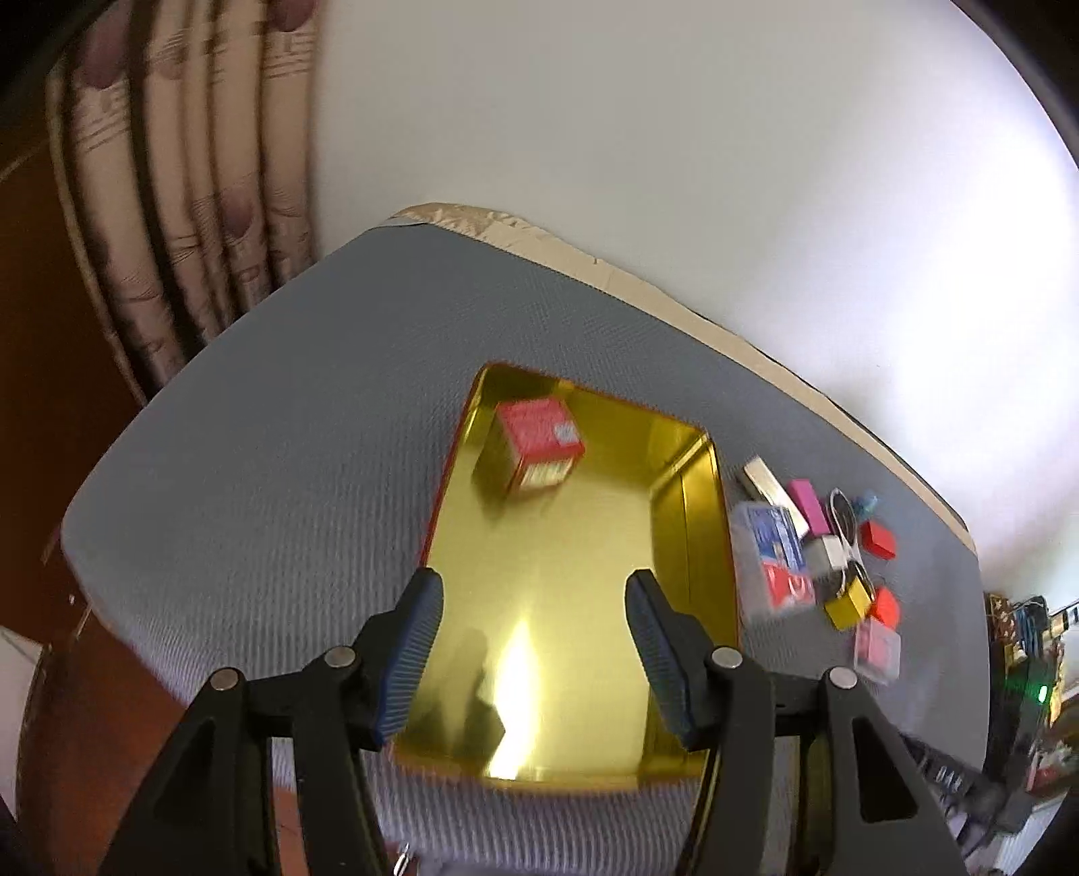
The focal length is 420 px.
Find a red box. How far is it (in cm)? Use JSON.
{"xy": [533, 448], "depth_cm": 24.8}
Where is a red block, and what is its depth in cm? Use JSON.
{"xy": [878, 540], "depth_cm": 35.7}
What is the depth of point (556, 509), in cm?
28.7
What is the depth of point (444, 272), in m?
0.414
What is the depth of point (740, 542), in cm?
28.9
